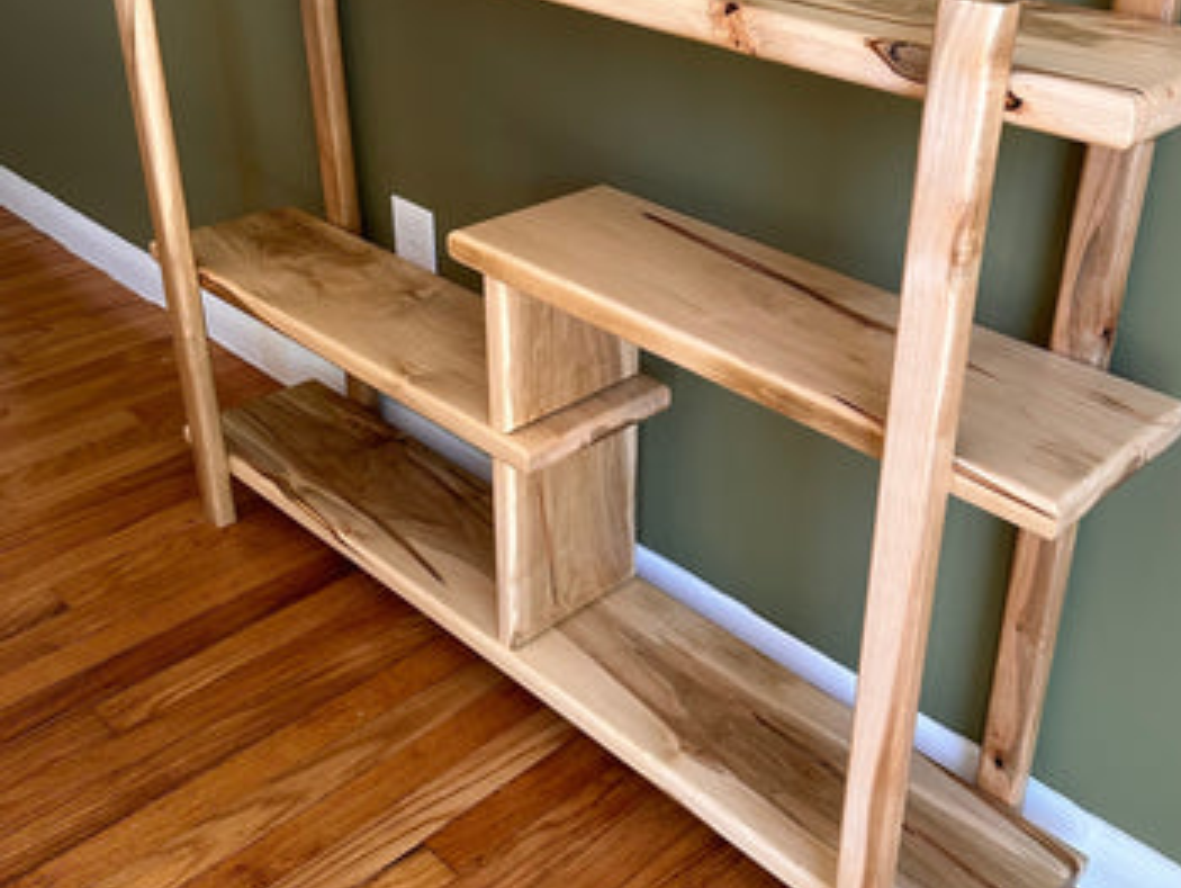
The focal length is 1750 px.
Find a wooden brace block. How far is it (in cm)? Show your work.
Location: (568, 494)
Opposite edges: (544, 302), (561, 619)
Size in the image = sqrt((561 - 544)^2 + (619 - 302)^2) = 317 px
Real size: about 35.0 cm
Distance = focal length * real size / size in the image = 1750 * 35.0 / 317 = 193.2 cm
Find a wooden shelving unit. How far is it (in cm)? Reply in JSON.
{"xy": [717, 325], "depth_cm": 160.9}
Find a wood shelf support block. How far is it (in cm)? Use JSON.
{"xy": [916, 481], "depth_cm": 142.2}
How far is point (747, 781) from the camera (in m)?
1.798
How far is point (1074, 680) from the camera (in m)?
1.776
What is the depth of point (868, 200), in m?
1.770
